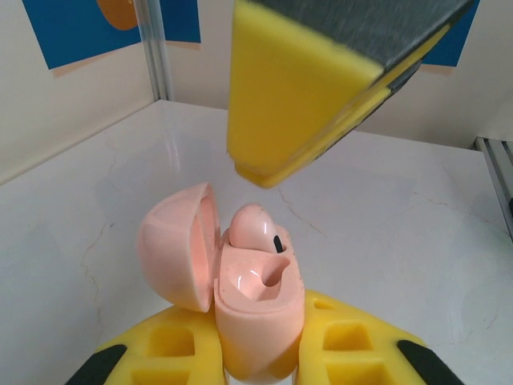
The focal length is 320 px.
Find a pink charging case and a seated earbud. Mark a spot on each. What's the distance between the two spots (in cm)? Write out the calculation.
Pink charging case: pixel (193, 266), depth ≈ 6.4 cm
Seated earbud: pixel (252, 232), depth ≈ 8.5 cm
Offset across the image ≈ 1.2 cm
Depth offset = 8.5 - 6.4 = 2.1 cm
Distance = √(offset across the image² + depth offset²) = √(1.2² + 2.1²) = 2.4 cm
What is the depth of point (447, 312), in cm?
30.6
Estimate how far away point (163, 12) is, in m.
0.72
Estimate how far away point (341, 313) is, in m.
0.07
